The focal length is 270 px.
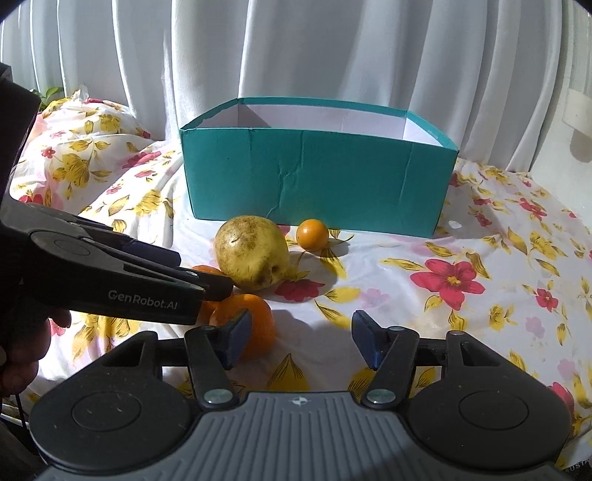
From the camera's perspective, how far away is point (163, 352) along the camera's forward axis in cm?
7.9

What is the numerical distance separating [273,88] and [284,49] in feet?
0.275

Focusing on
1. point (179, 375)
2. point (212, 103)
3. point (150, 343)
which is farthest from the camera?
point (212, 103)

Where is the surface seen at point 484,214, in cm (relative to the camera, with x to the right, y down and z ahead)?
(27.4, -5.1, 34.4)

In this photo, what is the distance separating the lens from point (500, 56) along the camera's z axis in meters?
0.346

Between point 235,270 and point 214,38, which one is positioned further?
point 214,38

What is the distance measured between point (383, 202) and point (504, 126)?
0.499m

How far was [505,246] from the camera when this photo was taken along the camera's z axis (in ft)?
0.942

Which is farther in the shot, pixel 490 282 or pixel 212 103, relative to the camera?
pixel 212 103

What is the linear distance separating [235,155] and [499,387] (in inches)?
10.26

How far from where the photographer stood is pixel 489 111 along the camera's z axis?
1.446 ft

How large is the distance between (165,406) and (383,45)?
1.884 ft

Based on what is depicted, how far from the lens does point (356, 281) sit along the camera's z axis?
238 mm

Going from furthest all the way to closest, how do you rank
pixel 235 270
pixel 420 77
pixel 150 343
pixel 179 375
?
pixel 420 77, pixel 235 270, pixel 179 375, pixel 150 343

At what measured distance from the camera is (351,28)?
1.275 feet

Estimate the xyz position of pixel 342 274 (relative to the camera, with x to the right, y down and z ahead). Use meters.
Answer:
(0.037, 0.022, 0.244)

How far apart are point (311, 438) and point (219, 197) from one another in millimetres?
269

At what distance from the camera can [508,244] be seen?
0.959 feet

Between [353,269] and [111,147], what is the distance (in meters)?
0.506

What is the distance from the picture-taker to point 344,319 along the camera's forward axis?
20.6cm

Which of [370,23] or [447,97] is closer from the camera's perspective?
[370,23]

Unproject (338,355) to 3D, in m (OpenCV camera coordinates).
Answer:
(0.027, 0.074, 0.181)

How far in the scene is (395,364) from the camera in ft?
0.229
